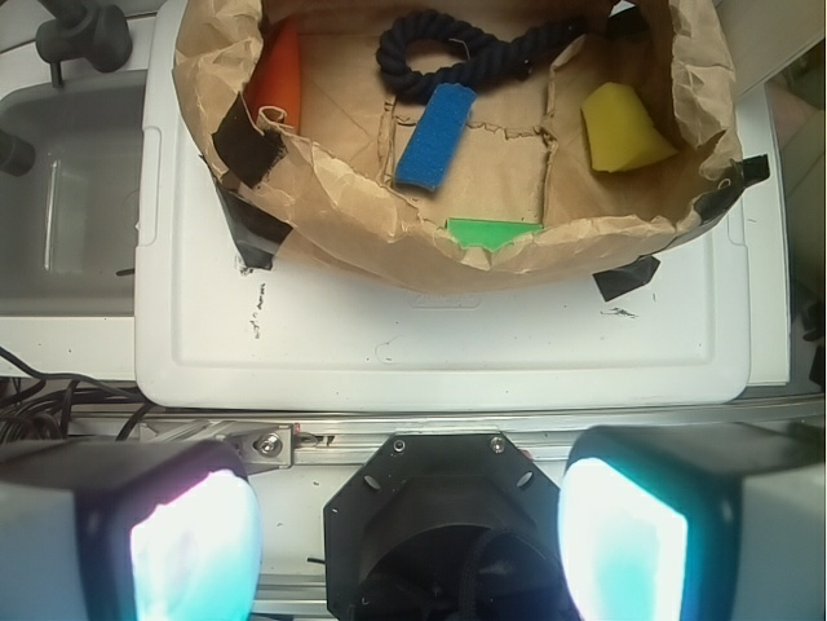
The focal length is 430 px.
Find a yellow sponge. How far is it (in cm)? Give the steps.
Location: (624, 139)
Edges: (590, 153), (646, 114)
Size in pixels = √((646 - 590)² + (153 - 114)²) = 68 px
Actual size ≈ 3.9 cm
Depth = focal length × actual size / size in pixels = 430 × 3.9 / 68 = 24.7 cm
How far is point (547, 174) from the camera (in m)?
0.268
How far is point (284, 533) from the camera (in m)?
0.277
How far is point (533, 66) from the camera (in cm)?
28.3
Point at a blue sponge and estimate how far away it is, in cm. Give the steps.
Location: (432, 148)
Edges: (416, 128), (457, 146)
Size in pixels = √((457 - 416)² + (146 - 128)²) = 45 px
Actual size ≈ 2.7 cm
Depth = focal length × actual size / size in pixels = 430 × 2.7 / 45 = 25.8 cm
